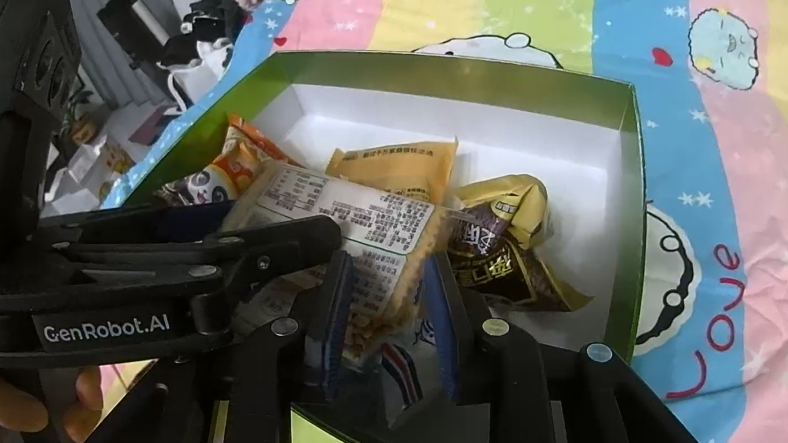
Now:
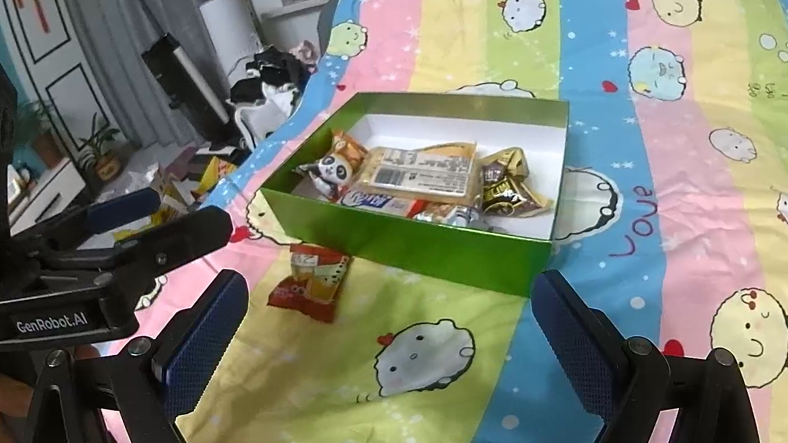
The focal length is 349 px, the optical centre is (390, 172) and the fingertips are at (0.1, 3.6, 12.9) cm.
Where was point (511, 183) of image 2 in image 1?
[516, 259]
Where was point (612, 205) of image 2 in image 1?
[683, 287]
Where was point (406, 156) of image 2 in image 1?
[304, 189]
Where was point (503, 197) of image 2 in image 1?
[496, 286]
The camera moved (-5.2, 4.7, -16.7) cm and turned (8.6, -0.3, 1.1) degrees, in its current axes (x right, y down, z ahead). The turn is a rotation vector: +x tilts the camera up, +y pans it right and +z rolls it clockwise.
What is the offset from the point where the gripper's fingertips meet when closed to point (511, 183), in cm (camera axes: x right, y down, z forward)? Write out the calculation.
Match in image 1: (516, 259)
Lens distortion: small
Corrected for the turn = (516, 259) rotated by (-8.6, 0.3, -1.1) degrees = (527, 315)
Parallax in y = 315 − 183 = 132 px
Pixels from centre = 315 − 172 = 143 px
Depth = (focal length × move down − pixels from centre × move ahead) / parallax = (349 × 4.7 − 143 × (-16.7)) / 132 = (1640.3 − (-2388.1)) / 132 = 4028.4 / 132 = 30.5 cm
Right of the camera ≈ 11.1 cm
Down from the camera ≈ 1.0 cm
From the fingertips = (right, down, depth) − fingertips = (11.1, 1.0, 30.5) − (0.1, 3.6, 12.9) = (11.0, -2.6, 17.6) cm
Would closing now pinch that exact spot? no
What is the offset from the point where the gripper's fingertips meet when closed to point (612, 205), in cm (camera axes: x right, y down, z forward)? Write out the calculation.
Match in image 1: (683, 287)
Lens distortion: too large to triangulate
Estimated depth ≈ 29.0 cm
Right of the camera ≈ 21.6 cm
Down from the camera ≈ 3.3 cm
From the fingertips = (right, down, depth) − fingertips = (21.6, 3.3, 29.0) − (0.1, 3.6, 12.9) = (21.5, -0.3, 16.1) cm
Would closing now pinch that exact spot? no
